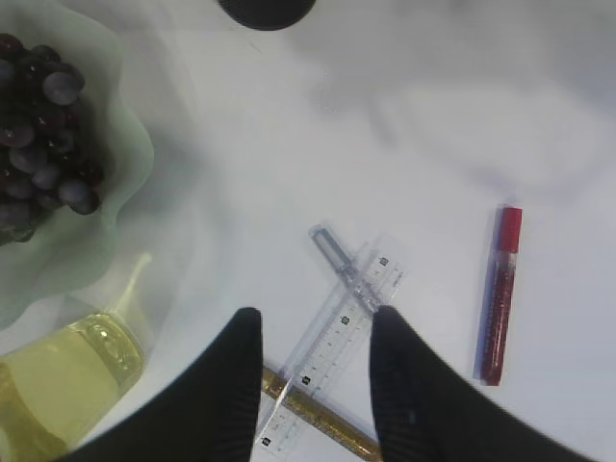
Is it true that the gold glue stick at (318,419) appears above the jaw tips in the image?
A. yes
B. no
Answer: B
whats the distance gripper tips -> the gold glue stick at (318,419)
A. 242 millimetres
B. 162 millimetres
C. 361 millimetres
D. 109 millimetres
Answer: A
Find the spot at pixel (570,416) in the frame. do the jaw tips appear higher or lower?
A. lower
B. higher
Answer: B
